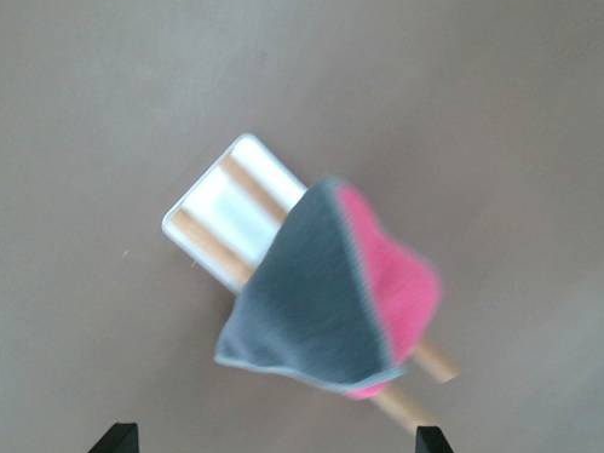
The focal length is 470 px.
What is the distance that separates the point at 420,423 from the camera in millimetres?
465

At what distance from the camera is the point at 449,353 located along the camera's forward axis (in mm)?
458

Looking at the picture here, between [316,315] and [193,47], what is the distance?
0.759ft

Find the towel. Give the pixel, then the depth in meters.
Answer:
(323, 302), 0.297 meters

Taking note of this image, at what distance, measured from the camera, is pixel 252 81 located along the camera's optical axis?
0.388 metres

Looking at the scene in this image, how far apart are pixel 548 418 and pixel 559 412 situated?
0.014m

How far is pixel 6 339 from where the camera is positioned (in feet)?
1.266

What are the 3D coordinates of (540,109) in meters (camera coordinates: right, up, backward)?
(0.220, 0.107, -0.433)

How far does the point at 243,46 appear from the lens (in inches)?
15.06

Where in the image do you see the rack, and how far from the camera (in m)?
[210, 211], 0.395 m

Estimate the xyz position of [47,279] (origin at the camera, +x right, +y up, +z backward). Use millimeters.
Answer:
(-208, -43, -384)

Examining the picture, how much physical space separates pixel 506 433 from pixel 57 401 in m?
0.448

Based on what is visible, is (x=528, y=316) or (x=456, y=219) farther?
(x=528, y=316)

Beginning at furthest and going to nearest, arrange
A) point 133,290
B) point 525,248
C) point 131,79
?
point 525,248
point 133,290
point 131,79

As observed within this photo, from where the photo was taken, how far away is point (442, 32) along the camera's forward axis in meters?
0.407

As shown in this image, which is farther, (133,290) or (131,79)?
(133,290)

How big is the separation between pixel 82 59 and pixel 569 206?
0.450m

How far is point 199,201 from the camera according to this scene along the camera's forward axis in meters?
0.392

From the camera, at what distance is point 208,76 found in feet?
1.252
